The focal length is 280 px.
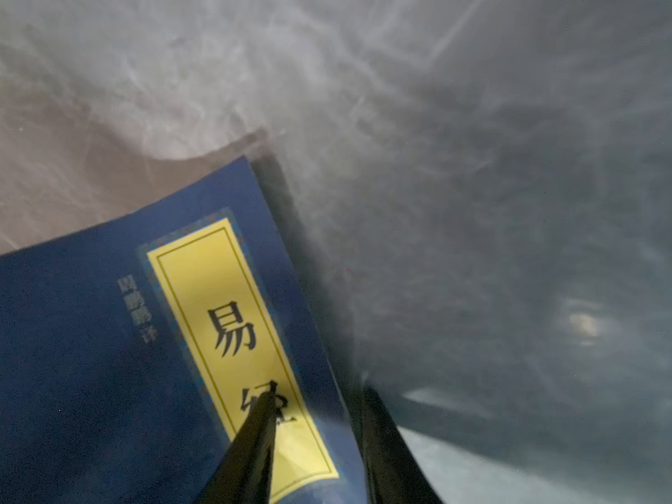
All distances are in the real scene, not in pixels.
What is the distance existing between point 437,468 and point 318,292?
67 mm

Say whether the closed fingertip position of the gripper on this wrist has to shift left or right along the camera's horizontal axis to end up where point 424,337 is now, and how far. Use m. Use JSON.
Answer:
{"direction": "right", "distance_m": 0.032}

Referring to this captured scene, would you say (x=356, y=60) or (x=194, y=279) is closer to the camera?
(x=356, y=60)

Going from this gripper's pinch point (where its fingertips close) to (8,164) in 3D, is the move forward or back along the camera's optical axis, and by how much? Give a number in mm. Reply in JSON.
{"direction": "forward", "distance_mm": 45}

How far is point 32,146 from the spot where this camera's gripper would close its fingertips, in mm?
171

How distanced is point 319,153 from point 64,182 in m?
0.134

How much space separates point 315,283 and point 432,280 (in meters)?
0.035

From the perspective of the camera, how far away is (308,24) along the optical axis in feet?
0.210

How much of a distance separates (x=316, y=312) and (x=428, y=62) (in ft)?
0.229

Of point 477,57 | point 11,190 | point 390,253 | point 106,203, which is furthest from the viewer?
point 11,190

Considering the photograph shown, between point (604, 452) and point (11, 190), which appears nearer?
point (604, 452)

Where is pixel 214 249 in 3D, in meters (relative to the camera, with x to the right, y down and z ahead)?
(-0.037, -0.001, 0.082)

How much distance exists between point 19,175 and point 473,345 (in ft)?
0.734

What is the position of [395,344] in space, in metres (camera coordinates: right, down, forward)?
(0.017, 0.025, 0.086)

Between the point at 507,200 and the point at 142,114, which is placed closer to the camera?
the point at 507,200

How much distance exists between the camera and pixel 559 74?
0.173 feet

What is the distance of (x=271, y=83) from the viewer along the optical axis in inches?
2.84

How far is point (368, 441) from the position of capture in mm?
83

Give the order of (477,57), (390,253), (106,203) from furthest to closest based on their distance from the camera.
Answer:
(106,203) > (390,253) > (477,57)

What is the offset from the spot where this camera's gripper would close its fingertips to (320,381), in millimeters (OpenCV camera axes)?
(2, -11, -7)

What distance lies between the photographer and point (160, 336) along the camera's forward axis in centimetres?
8.6

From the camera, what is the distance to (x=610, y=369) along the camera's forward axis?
67mm

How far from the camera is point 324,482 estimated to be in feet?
0.311

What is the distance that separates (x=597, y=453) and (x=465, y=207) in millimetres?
66

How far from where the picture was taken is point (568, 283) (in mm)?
64

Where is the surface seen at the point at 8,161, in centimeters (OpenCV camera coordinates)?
(-17.7, -4.5, 13.9)

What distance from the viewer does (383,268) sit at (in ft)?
0.258
